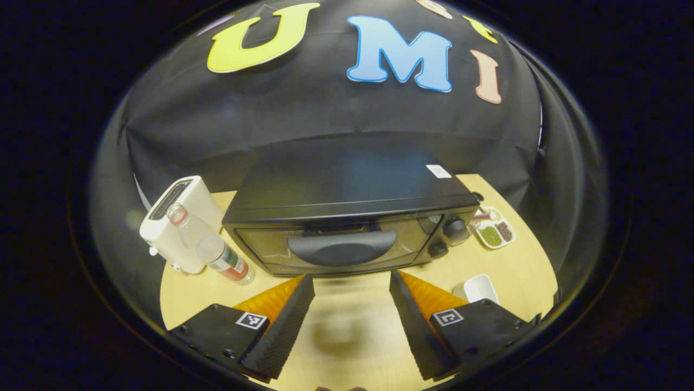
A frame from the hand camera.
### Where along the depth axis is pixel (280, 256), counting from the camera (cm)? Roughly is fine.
approx. 19 cm

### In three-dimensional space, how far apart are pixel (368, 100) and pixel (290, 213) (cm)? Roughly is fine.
approx. 44 cm

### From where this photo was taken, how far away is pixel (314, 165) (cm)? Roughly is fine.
approx. 22 cm

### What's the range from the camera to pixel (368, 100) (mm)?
approx. 412 mm

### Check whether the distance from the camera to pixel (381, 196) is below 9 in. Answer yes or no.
yes

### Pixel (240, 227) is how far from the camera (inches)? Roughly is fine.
approx. 6 in

